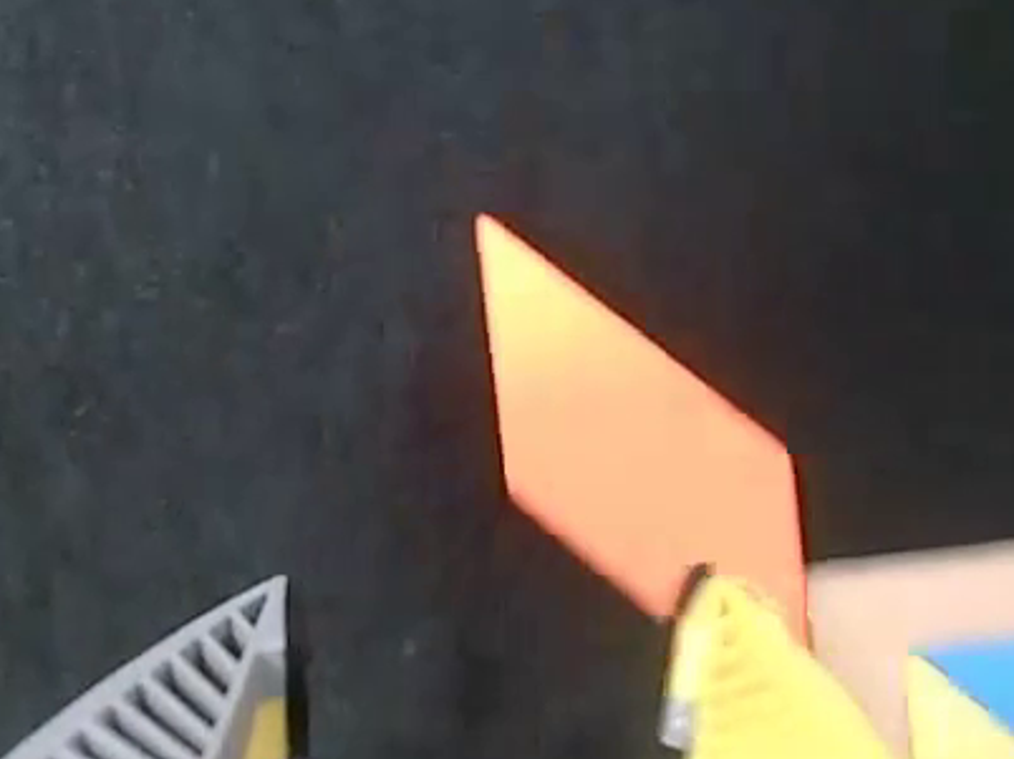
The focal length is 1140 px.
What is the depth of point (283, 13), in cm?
15.0
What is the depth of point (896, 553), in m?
0.14
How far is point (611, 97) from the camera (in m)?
0.15
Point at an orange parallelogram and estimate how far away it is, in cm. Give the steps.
Location: (626, 455)
Edges: (556, 533), (684, 371)
Span in pixels = √((684 − 556)² + (533 − 371)²) = 206 px
True span ≈ 2.6 cm
Depth = focal length × true span ÷ span in pixels = 1140 × 2.6 ÷ 206 = 14.4 cm
